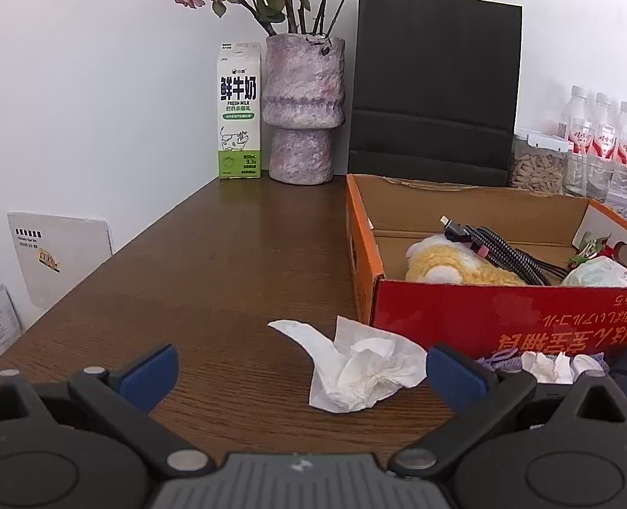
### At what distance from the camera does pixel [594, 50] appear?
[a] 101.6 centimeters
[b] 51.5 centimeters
b

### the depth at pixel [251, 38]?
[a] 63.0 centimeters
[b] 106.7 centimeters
a

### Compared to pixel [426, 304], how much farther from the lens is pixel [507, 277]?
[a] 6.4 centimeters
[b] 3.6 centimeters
b

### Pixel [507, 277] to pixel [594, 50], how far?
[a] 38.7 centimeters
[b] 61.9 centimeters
b

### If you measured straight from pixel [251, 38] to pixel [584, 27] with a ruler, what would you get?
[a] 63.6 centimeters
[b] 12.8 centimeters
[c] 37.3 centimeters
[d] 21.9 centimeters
a

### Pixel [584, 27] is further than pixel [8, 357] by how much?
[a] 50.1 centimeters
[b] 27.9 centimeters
b

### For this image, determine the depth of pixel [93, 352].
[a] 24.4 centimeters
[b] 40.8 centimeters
a

